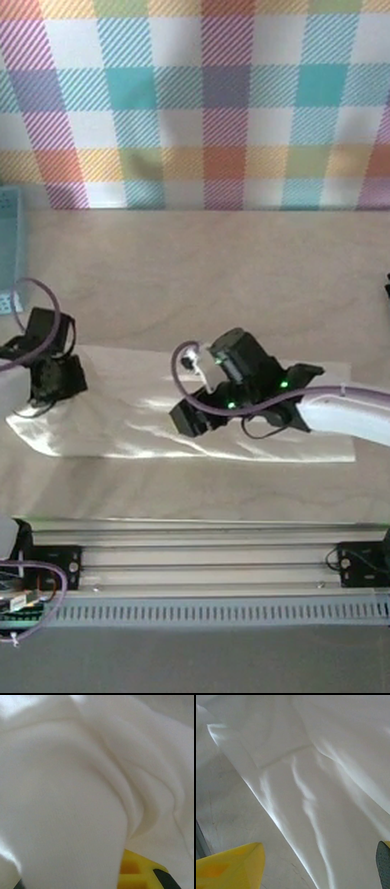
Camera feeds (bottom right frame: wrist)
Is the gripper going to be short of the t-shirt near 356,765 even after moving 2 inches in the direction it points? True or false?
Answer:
True.
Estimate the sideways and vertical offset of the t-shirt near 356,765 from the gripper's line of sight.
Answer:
Right 1.5 inches and up 0.3 inches.
